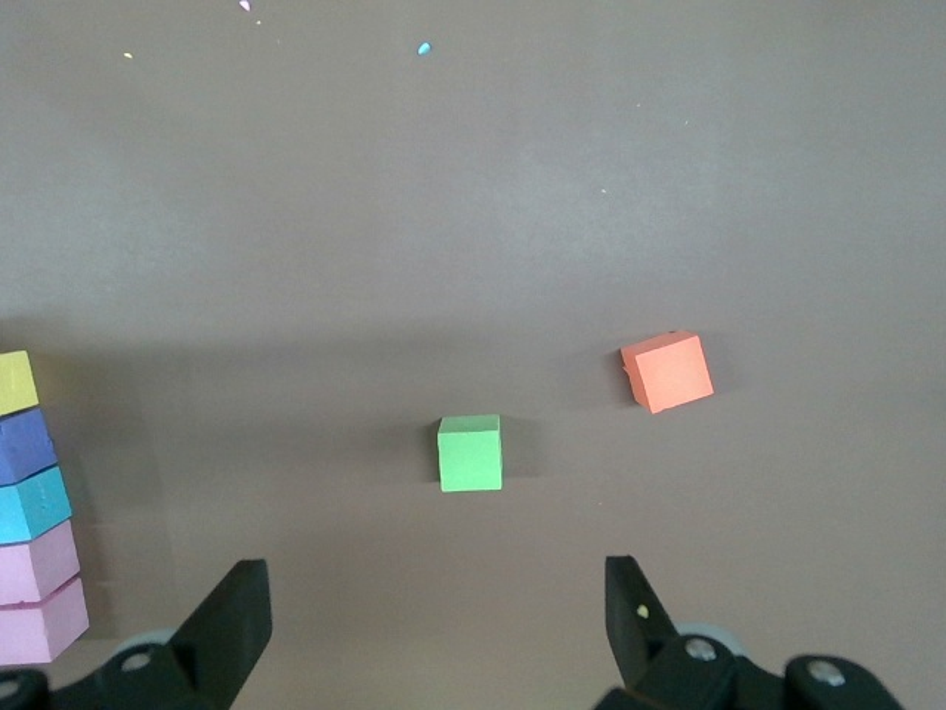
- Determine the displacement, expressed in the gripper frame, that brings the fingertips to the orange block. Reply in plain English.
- Along the gripper's own axes, the orange block is offset from the fingertips by 19.1 cm right, 0.9 cm up and 37.1 cm forward.
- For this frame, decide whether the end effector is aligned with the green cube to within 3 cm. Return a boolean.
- false
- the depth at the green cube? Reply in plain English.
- The depth of the green cube is 55.0 cm.
